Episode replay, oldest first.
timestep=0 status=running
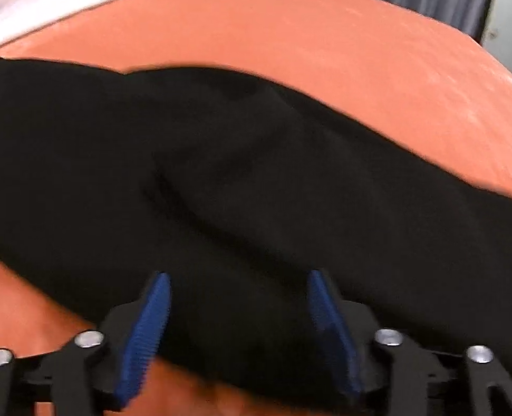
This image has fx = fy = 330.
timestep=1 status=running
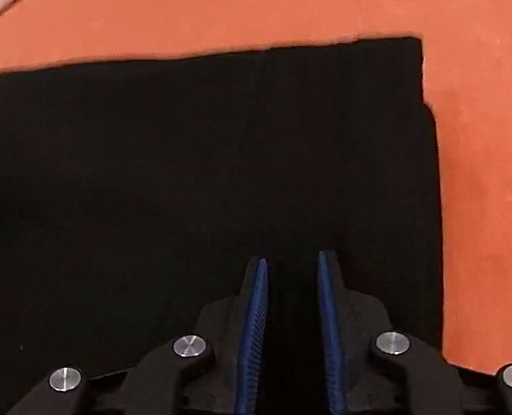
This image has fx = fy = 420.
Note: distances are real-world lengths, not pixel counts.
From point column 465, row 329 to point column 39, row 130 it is 0.223m.
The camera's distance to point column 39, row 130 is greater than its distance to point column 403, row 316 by 0.093m.
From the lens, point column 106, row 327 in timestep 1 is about 0.133m away.
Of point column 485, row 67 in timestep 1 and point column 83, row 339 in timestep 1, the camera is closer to point column 83, row 339 in timestep 1.
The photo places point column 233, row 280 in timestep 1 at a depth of 0.128m.
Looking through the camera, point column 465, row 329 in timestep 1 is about 0.127m away.
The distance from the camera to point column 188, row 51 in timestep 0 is 0.377m.
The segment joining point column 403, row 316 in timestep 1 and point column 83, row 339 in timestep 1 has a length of 0.106m.
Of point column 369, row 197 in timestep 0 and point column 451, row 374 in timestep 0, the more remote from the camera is point column 369, row 197 in timestep 0.
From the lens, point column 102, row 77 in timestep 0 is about 0.249m away.
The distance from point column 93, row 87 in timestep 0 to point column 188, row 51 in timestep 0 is 0.179m.
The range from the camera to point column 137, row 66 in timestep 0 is 0.329m.
